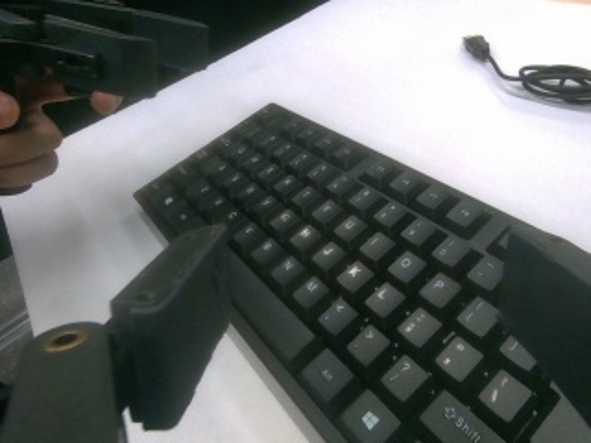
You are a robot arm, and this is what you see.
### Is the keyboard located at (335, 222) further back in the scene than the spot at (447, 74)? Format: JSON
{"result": false}

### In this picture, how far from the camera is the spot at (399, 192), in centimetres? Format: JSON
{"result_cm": 20.9}

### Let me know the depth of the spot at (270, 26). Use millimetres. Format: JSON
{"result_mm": 528}

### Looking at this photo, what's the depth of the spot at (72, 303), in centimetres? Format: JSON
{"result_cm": 25.3}

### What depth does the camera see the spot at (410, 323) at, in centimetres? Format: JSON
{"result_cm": 15.8}

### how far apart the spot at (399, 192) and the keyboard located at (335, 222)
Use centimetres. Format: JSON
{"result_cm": 3.8}

